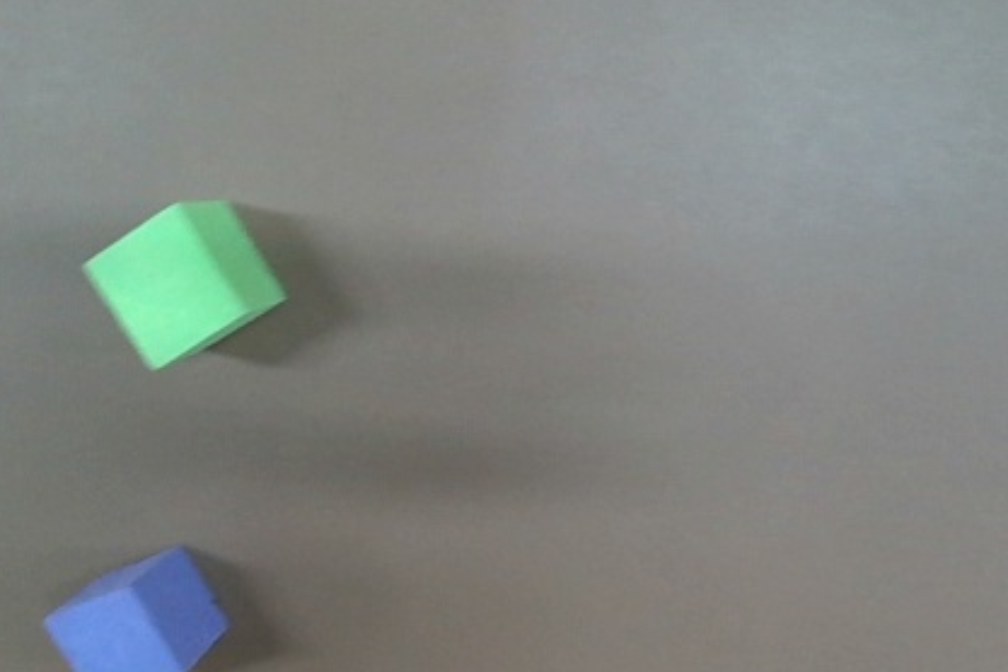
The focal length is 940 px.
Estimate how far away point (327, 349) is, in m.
0.516
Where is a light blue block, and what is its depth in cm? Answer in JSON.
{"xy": [146, 620], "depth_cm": 50.3}
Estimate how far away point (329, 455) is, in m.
0.534
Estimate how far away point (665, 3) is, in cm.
45.7
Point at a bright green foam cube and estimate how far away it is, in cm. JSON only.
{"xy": [184, 281], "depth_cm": 44.8}
